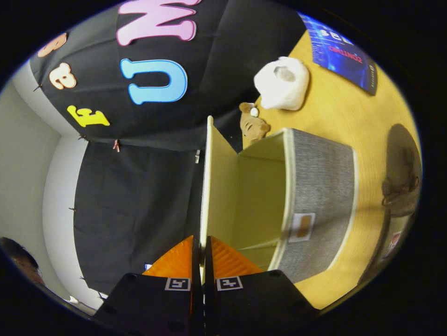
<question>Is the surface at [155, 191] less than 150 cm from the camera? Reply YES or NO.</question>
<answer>YES</answer>
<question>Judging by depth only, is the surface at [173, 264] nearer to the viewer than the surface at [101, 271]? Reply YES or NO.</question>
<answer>YES</answer>
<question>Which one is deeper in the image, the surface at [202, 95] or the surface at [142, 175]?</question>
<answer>The surface at [142, 175], it's more distant.</answer>
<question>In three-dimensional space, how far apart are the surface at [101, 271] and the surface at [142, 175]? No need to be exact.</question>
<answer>About 116 cm, straight-line.</answer>
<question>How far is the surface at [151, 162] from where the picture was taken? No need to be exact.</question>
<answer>Maybe 109 cm.</answer>
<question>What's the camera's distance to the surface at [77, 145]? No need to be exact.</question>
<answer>Somewhere near 99 cm.</answer>
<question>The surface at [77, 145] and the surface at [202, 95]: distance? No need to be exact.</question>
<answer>Somewhere around 140 cm.</answer>
